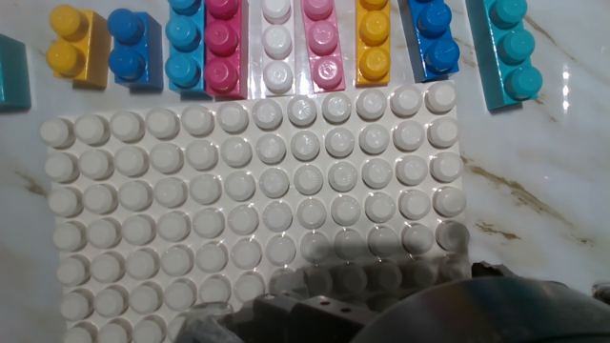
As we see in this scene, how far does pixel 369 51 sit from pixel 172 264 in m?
0.262

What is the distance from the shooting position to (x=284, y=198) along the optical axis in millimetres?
399

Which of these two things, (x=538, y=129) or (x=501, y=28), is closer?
(x=501, y=28)

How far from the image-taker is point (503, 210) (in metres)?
0.427

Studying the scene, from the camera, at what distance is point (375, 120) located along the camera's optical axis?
398 mm

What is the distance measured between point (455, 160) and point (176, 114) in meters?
0.256

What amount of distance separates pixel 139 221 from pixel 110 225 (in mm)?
27

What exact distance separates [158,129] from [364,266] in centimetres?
22.4

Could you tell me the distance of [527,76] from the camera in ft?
1.209

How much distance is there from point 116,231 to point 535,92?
0.387 meters

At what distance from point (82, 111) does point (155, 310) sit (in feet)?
0.668

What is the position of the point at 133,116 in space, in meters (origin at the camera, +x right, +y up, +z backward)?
(-0.157, 0.051, -0.383)

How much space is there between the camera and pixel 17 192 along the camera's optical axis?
42.5cm

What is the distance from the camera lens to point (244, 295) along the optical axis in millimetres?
395

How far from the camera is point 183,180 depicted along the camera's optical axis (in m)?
0.398

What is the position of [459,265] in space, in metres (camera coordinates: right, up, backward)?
(0.137, -0.084, -0.399)

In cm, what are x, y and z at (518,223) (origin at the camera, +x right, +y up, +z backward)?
(20.5, -4.8, -42.8)

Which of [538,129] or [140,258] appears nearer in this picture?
[140,258]

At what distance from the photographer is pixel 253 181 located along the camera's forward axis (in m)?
0.394

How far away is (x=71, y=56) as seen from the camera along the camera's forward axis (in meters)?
0.377
